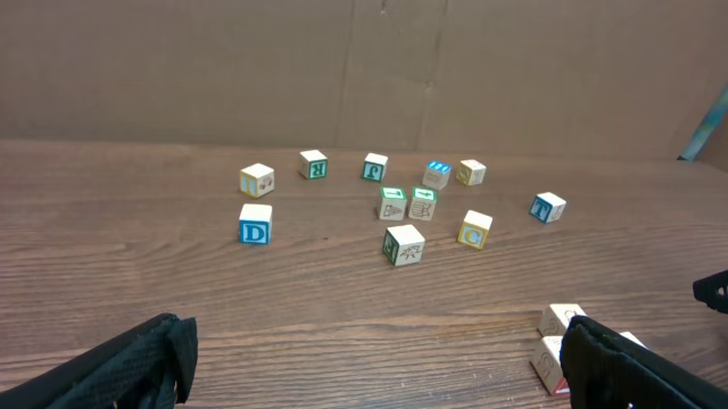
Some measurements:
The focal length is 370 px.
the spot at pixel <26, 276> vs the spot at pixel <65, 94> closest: The spot at pixel <26, 276>.
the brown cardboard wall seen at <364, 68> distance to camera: 58.2 centimeters.
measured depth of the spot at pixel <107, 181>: 44.7 centimeters.
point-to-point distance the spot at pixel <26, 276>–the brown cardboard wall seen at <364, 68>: 48.2 centimeters.
